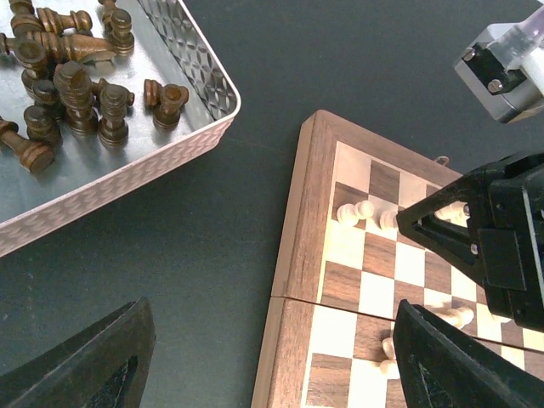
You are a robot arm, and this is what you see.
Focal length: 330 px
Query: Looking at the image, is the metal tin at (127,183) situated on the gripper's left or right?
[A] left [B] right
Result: A
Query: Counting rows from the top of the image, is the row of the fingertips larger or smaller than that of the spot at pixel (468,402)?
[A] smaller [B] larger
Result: A
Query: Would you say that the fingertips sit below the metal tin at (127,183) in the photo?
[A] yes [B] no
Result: A
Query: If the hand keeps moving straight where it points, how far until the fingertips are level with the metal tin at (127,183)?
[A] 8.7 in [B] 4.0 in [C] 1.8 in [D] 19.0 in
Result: B
